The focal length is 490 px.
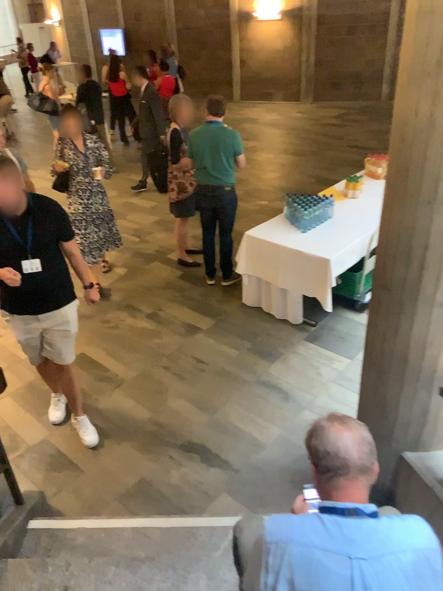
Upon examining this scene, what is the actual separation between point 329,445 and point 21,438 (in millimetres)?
2629

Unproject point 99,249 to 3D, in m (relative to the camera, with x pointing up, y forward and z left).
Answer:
(0.40, 4.96, 1.23)

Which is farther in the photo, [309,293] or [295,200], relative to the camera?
[295,200]

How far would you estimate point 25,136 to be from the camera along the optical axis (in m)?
4.22

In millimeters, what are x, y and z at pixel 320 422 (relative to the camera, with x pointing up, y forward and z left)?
(-375, 1377, -282)

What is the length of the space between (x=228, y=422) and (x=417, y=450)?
4.33 feet

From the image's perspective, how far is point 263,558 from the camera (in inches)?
52.4

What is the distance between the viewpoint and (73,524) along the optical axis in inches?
102

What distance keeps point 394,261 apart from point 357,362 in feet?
6.37

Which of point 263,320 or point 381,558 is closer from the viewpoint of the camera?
point 381,558

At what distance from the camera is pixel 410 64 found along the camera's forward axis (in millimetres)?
1696

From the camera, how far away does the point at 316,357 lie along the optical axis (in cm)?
388

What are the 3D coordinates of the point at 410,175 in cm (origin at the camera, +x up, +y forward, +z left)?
(42, 182, -71)

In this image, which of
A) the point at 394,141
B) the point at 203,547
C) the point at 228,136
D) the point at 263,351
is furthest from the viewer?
the point at 228,136

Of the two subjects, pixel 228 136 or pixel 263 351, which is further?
pixel 228 136

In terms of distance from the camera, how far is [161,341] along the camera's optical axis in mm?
4160

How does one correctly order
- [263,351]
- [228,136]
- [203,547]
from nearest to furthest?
[203,547], [263,351], [228,136]

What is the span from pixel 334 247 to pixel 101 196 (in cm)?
232

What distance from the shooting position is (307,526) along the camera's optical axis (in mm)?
1288

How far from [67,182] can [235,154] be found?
64.7 inches

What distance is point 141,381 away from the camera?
374cm

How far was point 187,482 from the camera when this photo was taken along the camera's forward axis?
9.61 feet

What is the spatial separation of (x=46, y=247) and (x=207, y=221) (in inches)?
85.2
